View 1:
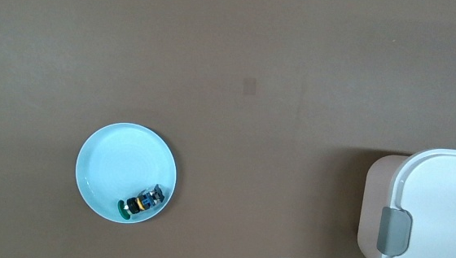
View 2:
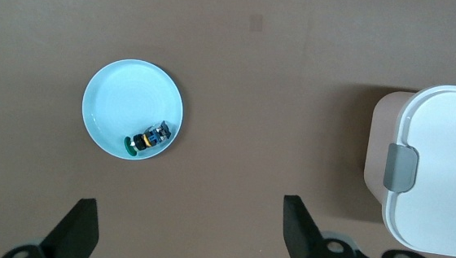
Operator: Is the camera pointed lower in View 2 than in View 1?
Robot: yes
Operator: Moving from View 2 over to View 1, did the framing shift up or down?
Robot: up
